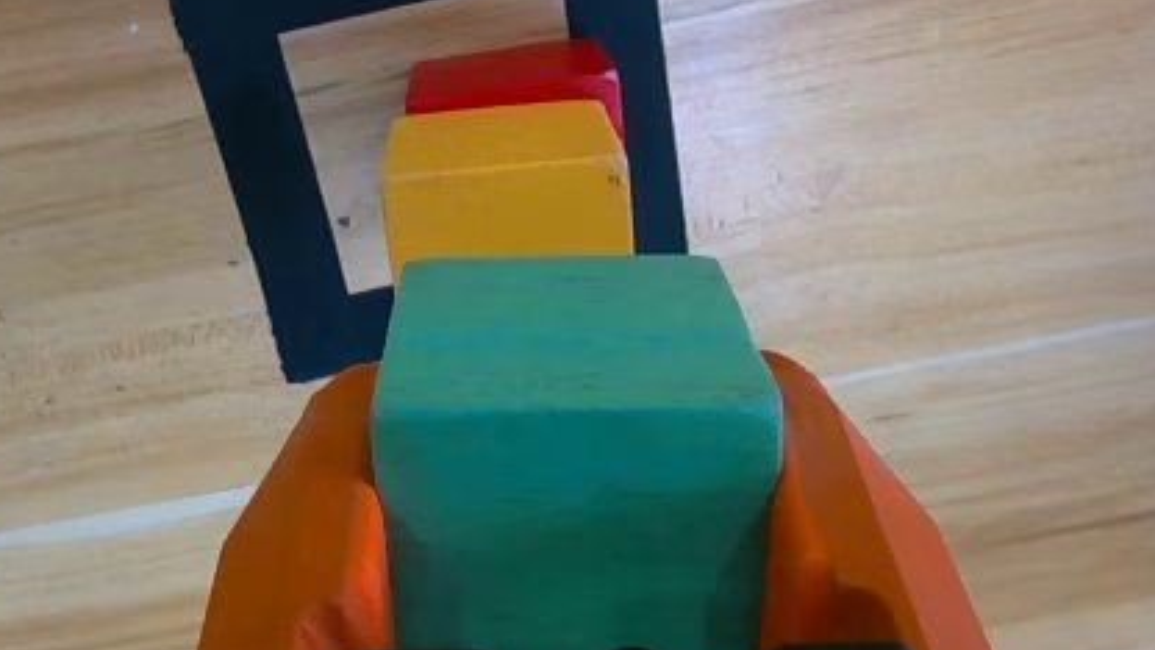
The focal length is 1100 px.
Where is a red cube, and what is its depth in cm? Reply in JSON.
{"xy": [553, 70], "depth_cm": 21.2}
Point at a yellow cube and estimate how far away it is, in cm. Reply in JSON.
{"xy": [498, 181], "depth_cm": 16.8}
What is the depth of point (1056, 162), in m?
0.25
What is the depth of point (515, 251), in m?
0.17
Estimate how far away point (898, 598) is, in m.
0.10
